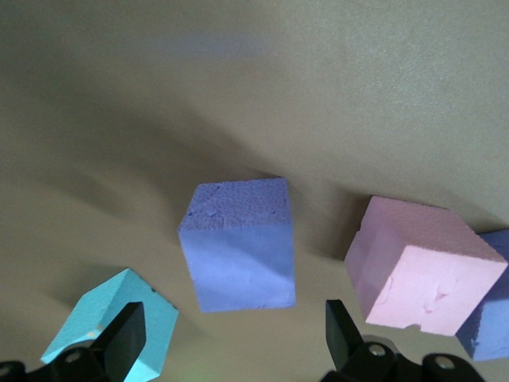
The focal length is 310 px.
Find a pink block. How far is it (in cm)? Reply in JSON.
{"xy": [421, 271], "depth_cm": 16.9}
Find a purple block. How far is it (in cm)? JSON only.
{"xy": [238, 247], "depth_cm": 16.4}
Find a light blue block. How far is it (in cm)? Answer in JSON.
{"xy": [100, 309], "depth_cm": 21.8}
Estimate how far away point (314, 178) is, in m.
0.21
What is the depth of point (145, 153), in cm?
20.2
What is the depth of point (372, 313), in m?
0.18
